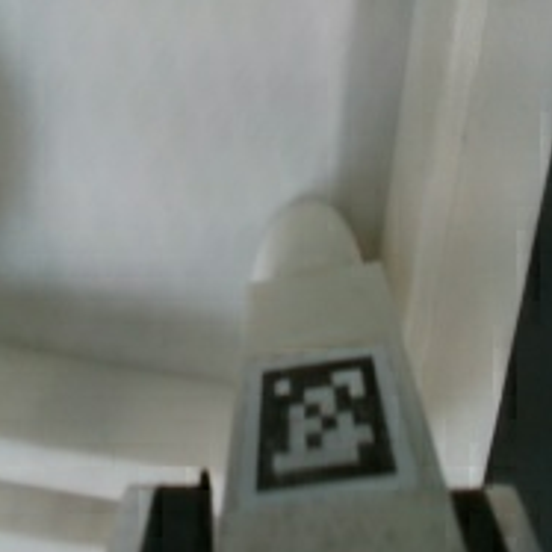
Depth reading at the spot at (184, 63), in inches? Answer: Estimated at 4.7 inches.
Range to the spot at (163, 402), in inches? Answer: Approximately 5.1 inches.
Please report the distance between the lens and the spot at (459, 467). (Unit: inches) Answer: Around 4.6 inches.
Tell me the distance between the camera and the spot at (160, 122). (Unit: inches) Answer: Estimated at 4.8 inches.
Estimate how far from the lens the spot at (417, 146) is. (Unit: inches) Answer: 4.2 inches or so.
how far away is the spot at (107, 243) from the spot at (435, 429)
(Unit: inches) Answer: They're about 3.6 inches apart.
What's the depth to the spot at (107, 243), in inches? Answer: Its depth is about 5.1 inches.
